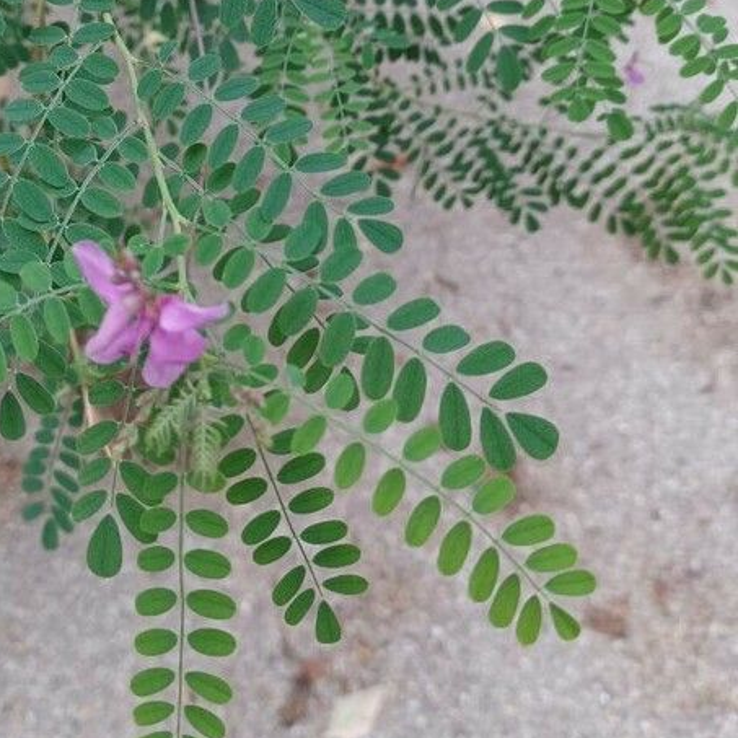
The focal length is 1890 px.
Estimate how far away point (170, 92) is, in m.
0.460
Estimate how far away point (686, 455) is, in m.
0.824
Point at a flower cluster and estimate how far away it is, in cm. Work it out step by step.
Location: (142, 318)
Opposite edges: (74, 254), (191, 362)
Size in the image = √((191 − 74)² + (362 − 254)²) = 159 px
Actual size ≈ 3.3 cm
Distance from the camera = focal length × actual size ÷ size in the image = 1890 × 3.3 ÷ 159 = 39.2 cm
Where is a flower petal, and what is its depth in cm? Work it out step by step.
Location: (188, 315)
Opposite edges: (158, 315), (227, 313)
Size in the image = √((227 − 158)² + (315 − 313)²) = 69 px
Actual size ≈ 1.4 cm
Distance from the camera = focal length × actual size ÷ size in the image = 1890 × 1.4 ÷ 69 = 38.3 cm
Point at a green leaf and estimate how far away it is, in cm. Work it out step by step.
Location: (455, 417)
Opposite edges: (450, 383), (458, 448)
Size in the image = √((458 − 450)² + (448 − 383)²) = 65 px
Actual size ≈ 1.5 cm
Distance from the camera = focal length × actual size ÷ size in the image = 1890 × 1.5 ÷ 65 = 43.6 cm
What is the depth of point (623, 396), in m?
0.846
